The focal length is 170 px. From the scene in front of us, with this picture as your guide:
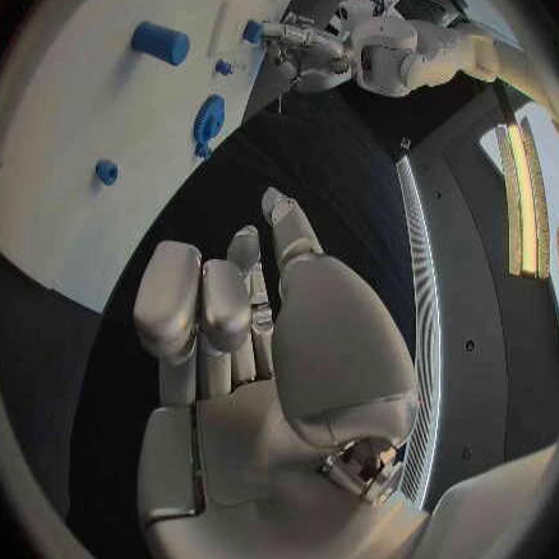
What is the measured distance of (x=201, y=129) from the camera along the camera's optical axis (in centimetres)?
17.8

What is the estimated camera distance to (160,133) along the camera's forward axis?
4.93 inches

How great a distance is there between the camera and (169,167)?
175 millimetres

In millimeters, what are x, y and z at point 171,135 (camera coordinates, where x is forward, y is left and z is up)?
(145, 121, 128)

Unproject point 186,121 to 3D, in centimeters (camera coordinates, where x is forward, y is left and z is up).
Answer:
(15.4, 11.0, 14.9)

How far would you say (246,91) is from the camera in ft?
0.784

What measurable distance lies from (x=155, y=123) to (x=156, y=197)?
0.087m

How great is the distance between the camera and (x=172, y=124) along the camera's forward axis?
0.135 m

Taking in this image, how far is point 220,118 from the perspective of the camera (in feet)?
0.629

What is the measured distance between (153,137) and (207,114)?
80 millimetres

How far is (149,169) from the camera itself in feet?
0.462

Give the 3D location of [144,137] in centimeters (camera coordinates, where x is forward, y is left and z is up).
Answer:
(10.8, 12.4, 10.3)

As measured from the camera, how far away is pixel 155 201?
0.595ft

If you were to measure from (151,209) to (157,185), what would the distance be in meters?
0.028

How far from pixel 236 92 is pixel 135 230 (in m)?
0.228

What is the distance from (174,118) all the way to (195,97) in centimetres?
3.4

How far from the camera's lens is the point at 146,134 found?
0.108 metres
